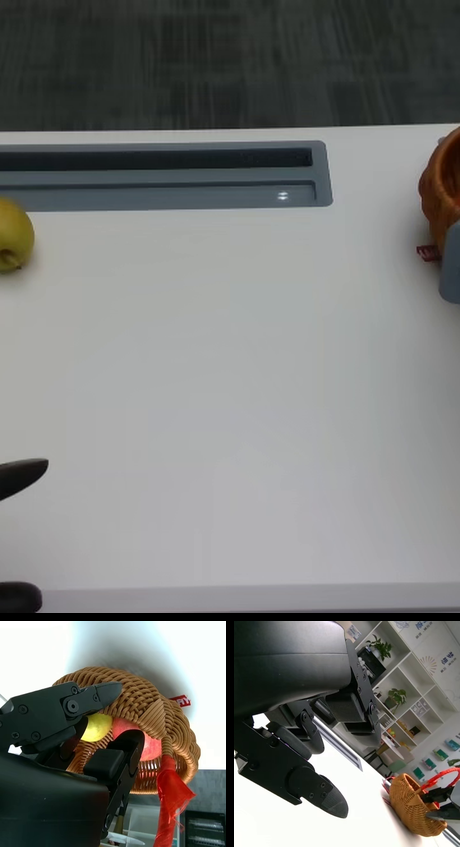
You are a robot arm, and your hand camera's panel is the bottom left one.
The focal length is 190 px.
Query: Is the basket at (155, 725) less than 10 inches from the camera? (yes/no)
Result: yes
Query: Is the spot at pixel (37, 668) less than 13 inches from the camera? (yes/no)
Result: yes
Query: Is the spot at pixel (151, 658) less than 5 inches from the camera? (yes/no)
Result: no
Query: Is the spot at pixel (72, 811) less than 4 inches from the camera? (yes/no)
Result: yes
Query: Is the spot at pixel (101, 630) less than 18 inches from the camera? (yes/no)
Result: yes
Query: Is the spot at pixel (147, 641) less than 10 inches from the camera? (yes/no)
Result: yes
